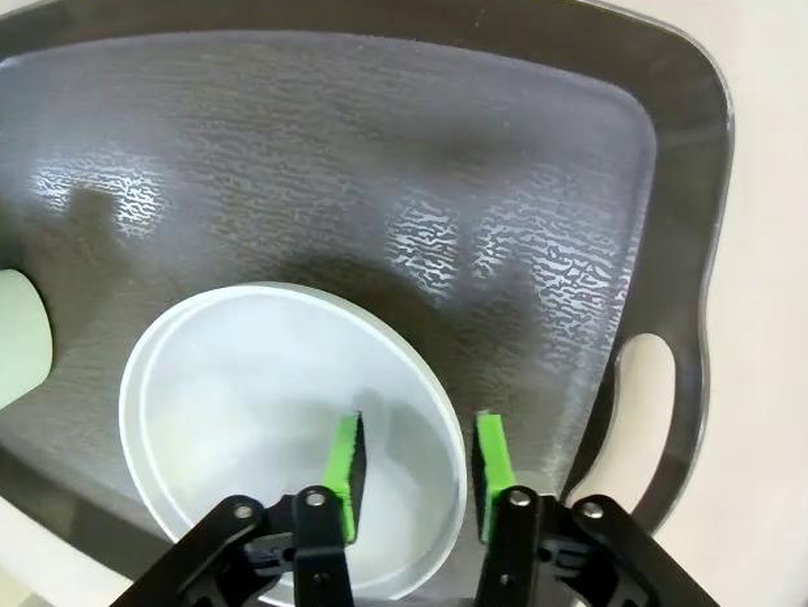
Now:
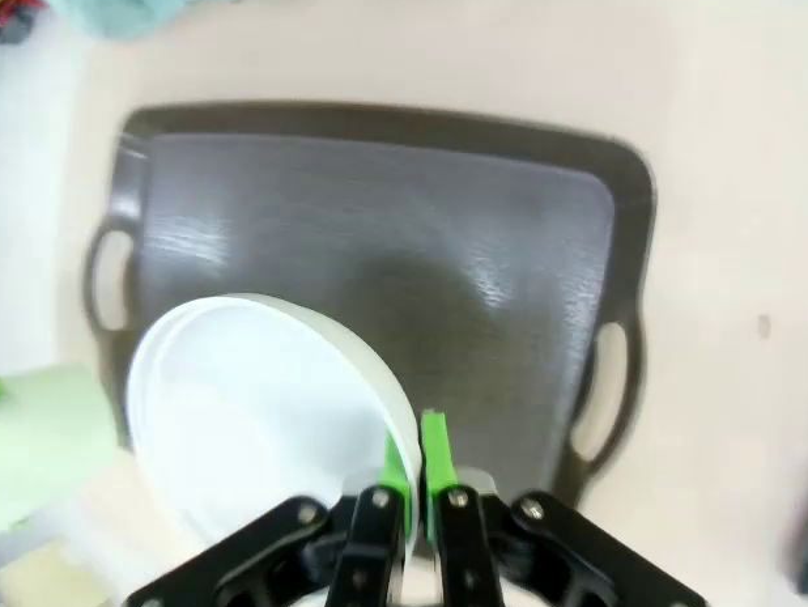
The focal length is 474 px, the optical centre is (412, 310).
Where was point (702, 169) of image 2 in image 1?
[775, 99]
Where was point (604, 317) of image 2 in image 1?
[634, 323]
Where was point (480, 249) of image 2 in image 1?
[429, 205]
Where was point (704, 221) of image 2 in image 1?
[778, 176]
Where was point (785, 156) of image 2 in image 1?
out of view
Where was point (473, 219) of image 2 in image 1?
[418, 153]
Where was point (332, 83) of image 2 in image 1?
out of view
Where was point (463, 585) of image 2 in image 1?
on the gripper
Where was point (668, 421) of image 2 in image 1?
[708, 469]
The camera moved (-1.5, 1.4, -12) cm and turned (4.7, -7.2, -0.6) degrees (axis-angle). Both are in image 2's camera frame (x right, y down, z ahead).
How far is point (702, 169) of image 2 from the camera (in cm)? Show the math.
Match in image 1: (775, 99)
Lens distortion: too large to triangulate
Estimated depth ≈ 24.3 cm
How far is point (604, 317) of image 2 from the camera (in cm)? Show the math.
Match in image 1: (634, 323)
Lens distortion: too large to triangulate
Estimated depth ≈ 26.6 cm
